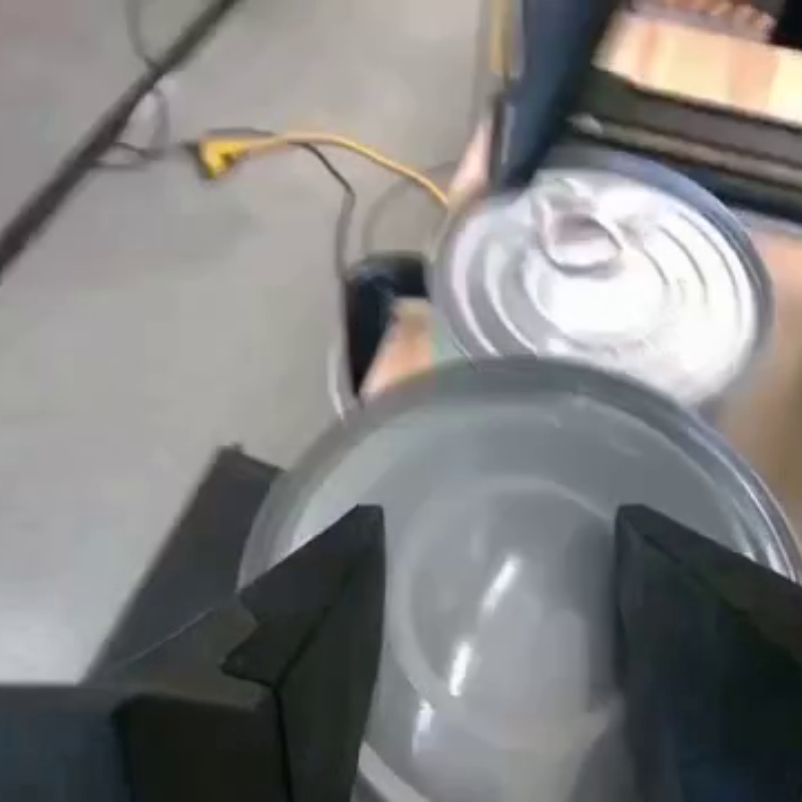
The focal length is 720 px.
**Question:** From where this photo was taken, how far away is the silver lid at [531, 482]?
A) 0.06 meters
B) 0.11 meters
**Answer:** B

